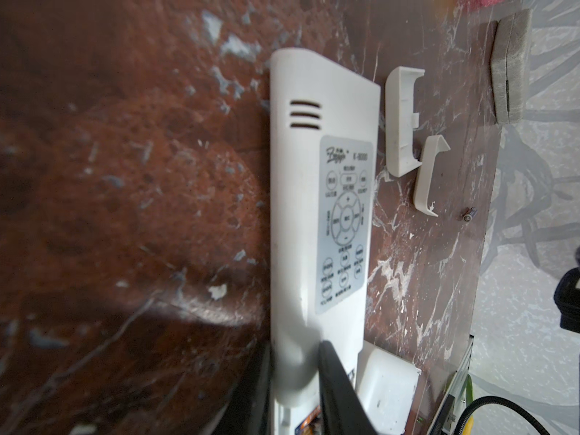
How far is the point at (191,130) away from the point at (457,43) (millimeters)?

approx. 266 mm

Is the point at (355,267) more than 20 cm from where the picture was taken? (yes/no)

no

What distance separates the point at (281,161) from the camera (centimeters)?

approx. 7.6 cm

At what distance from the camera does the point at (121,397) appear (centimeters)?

approx. 6.5 cm

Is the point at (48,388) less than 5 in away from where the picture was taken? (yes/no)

yes

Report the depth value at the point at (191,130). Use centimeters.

approx. 6.8 cm

